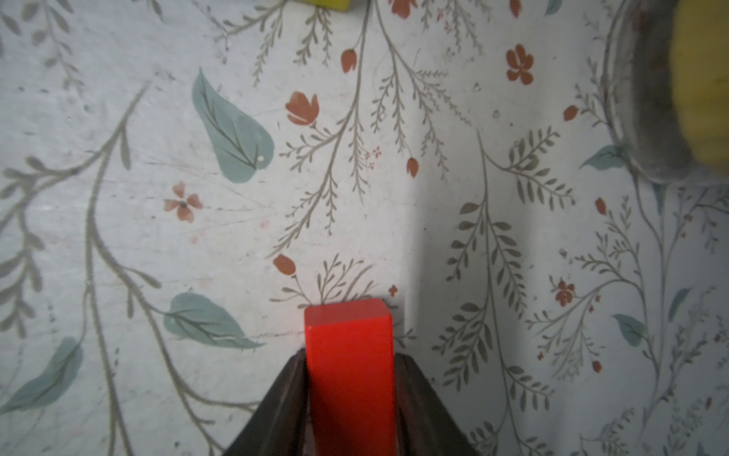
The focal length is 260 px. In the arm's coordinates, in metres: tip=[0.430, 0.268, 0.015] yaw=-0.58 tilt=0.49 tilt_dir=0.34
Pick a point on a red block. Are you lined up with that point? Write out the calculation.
Red block: at (349, 379)
Spot straight below the gripper: (355, 369)
Error right in the picture ~ -0.004 m
Error up in the picture ~ 0.003 m
Picture right, in the arm's axes = (cos(yaw), sin(yaw)) = (cos(-0.58), sin(-0.58)) = (0.836, -0.548)
Picture up, in the arm's axes = (-sin(yaw), cos(yaw)) = (0.548, 0.836)
Move = error right * picture right + error up * picture up = -0.004 * (0.836, -0.548) + 0.003 * (0.548, 0.836) = (-0.002, 0.005) m
Target = tip + move = (0.430, 0.268) + (-0.002, 0.005) = (0.428, 0.273) m
Distance to move = sqrt((-0.002)**2 + 0.005**2) = 0.005 m
Lined up (within 0.02 m)? 0.005 < 0.02, so yes
